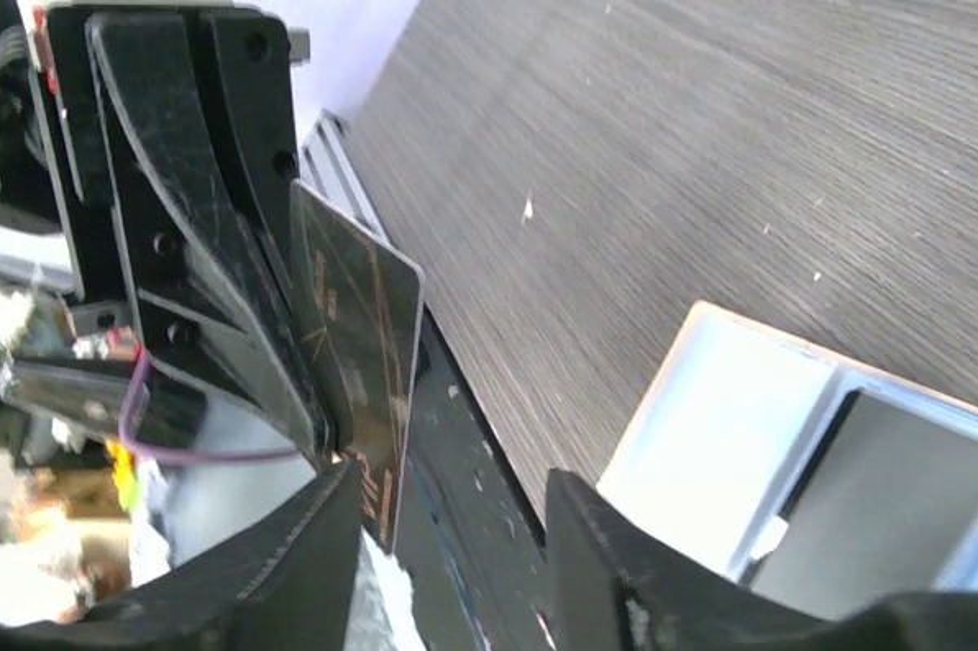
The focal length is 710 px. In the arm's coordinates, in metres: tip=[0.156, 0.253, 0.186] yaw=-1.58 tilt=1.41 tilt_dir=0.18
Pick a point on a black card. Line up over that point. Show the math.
Black card: at (358, 286)
Where the gripper would land: (807, 575)
Offset right in the image ~ -0.006 m
Offset up in the image ~ 0.042 m
Image right, in the arm's axes = (cos(yaw), sin(yaw)) = (cos(-1.58), sin(-1.58)) = (-0.009, -1.000)
Image up, in the arm's axes = (-sin(yaw), cos(yaw)) = (1.000, -0.009)
Move = offset right * image right + offset up * image up = -0.006 * (-0.009, -1.000) + 0.042 * (1.000, -0.009) = (0.042, 0.006) m
Goal = tip + move = (0.156, 0.253) + (0.042, 0.006) = (0.198, 0.259) m
Distance to move = sqrt(0.042**2 + 0.006**2) = 0.042 m
Lined up to begin with (within 0.02 m)? 0.042 >= 0.02, so no
